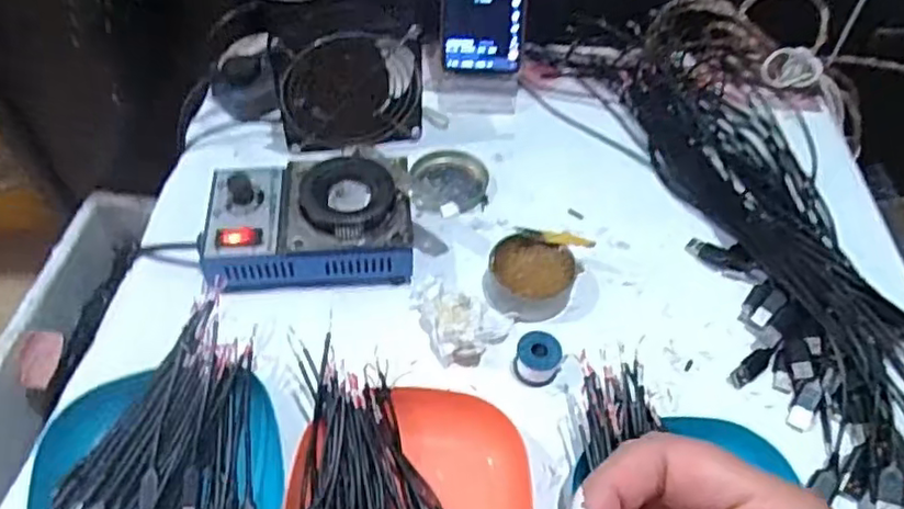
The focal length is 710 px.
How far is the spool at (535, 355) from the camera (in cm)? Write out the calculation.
Endpoints: (538, 330), (538, 387)
Real span ~ 3.9 cm
Span in pixels = 387 - 330 = 57 px
Depth = focal length * real span / span in pixels = 710 * 3.9 / 57 = 48.6 cm
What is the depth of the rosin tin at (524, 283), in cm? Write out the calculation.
Endpoints: (487, 268), (571, 293)
Real span ~ 6.6 cm
Span in pixels = sqrt((571 - 487)**2 + (293 - 268)**2) = 88 px
Depth = focal length * real span / span in pixels = 710 * 6.6 / 88 = 53.2 cm
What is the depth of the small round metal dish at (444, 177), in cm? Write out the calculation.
Endpoints: (410, 175), (489, 175)
Real span ~ 6.9 cm
Span in pixels = 489 - 410 = 79 px
Depth = focal length * real span / span in pixels = 710 * 6.9 / 79 = 62.0 cm
